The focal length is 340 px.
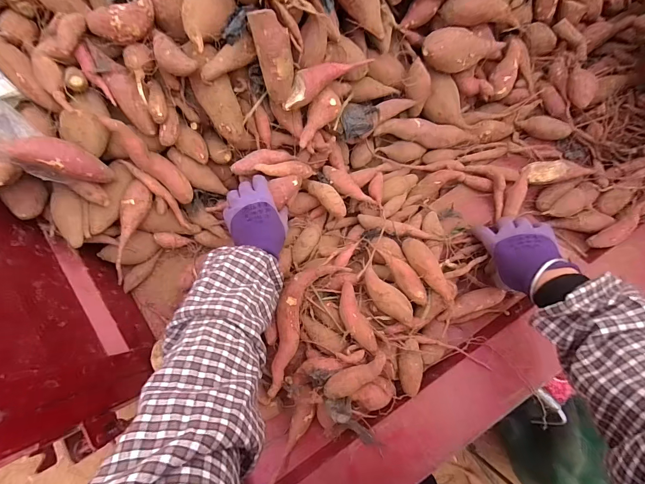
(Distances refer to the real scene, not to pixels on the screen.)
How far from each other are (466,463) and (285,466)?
1.07 metres

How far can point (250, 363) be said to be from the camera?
1.111 feet

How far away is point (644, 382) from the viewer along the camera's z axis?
0.949 feet

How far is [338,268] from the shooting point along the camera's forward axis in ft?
1.69

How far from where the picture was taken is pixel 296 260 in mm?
586

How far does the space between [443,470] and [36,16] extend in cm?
163.0

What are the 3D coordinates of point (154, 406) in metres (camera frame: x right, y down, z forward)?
(-0.129, 0.127, 0.260)

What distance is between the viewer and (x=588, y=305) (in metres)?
0.35

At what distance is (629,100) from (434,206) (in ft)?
1.37

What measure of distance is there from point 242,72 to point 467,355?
22.43 inches

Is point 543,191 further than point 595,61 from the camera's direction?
No

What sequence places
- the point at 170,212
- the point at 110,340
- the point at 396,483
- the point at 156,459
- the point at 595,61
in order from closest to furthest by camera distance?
the point at 156,459 → the point at 396,483 → the point at 110,340 → the point at 170,212 → the point at 595,61

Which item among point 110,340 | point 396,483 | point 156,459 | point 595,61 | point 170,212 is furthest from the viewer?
point 595,61

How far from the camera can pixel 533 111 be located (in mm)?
647

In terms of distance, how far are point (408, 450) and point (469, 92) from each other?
24.22 inches

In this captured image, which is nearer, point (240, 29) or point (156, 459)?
point (156, 459)

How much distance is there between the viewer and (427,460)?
0.47 m

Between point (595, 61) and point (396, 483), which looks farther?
point (595, 61)

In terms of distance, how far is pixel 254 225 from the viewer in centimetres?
50.6

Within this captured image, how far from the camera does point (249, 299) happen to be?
0.39 meters

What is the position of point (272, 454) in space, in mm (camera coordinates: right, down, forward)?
(-79, 335, 532)

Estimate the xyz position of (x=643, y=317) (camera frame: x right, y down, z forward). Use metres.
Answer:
(0.304, 0.071, 0.318)

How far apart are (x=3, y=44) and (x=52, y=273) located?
32.7 cm
